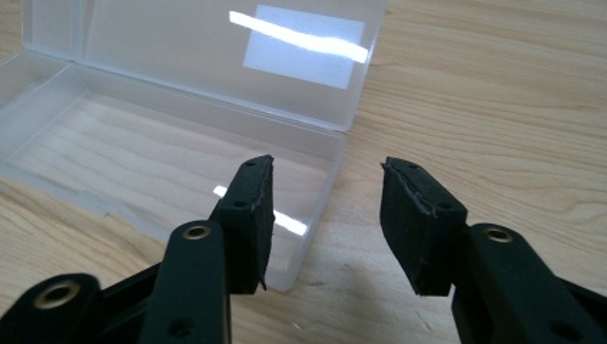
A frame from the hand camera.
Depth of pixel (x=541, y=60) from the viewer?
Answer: 199 mm
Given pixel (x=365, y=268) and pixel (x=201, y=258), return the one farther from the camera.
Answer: pixel (x=365, y=268)
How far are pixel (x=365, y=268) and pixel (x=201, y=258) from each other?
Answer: 83 mm
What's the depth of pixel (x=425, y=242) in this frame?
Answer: 74 mm
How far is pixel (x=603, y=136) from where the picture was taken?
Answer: 163 mm
